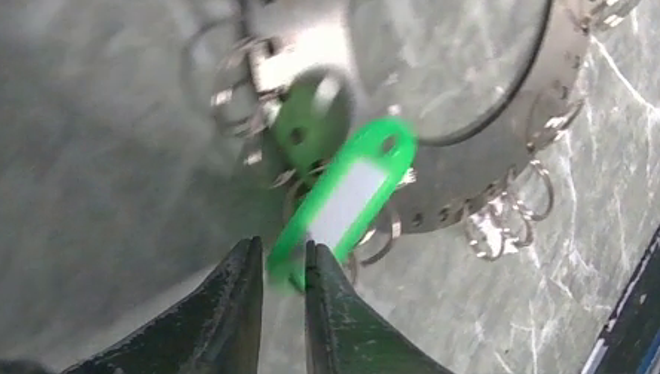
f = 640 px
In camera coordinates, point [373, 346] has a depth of 8.6cm.
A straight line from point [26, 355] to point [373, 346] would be 8.5cm long.
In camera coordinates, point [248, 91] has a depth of 14.8cm.
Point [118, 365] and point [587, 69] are 20.8cm apart.
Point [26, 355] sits 13.3cm from the camera.
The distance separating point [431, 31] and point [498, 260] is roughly 9.5cm.
